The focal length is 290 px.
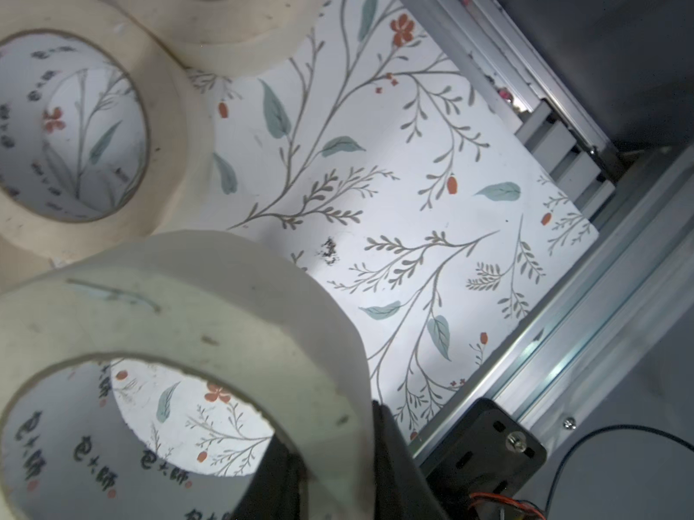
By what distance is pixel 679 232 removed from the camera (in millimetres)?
222

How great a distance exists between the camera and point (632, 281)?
0.738 ft

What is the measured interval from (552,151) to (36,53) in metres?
0.32

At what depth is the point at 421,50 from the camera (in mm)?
178

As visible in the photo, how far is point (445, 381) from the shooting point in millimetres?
220

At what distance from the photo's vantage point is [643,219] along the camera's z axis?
8.62 inches

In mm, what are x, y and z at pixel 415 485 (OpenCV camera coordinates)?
(14, 44, 63)

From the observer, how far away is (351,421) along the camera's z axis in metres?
0.07

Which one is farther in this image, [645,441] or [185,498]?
[645,441]

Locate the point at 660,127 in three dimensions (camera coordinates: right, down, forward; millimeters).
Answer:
(226, -90, 216)

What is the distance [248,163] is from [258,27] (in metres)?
0.07

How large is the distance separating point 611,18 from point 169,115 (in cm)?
26.3

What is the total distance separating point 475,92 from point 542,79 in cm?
10.5

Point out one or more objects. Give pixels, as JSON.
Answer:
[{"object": "held roll", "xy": [188, 306]}]

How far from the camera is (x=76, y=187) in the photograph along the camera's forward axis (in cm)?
17.2

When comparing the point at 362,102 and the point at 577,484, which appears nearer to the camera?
the point at 362,102

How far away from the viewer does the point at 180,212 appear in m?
0.15

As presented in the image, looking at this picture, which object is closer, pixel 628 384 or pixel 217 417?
pixel 217 417
